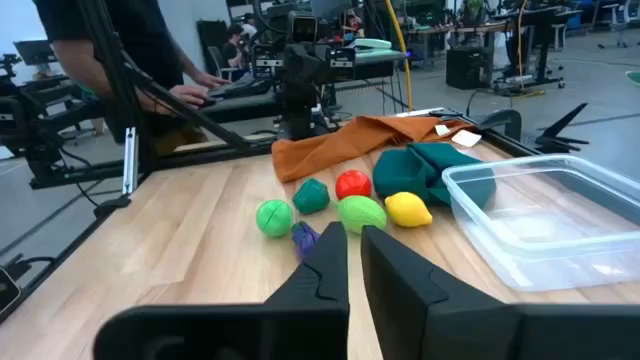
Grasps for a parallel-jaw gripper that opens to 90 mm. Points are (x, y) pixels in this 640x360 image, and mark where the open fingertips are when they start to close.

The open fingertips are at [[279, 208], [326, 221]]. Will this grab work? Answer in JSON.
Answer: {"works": false, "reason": "slips"}

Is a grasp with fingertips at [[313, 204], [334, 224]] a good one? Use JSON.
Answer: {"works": false, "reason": "finger_hits_object"}

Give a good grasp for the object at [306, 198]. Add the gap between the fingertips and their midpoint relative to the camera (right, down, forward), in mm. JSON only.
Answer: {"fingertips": [[288, 199], [338, 208]], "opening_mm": 87, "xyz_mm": [-6, 31, 490]}

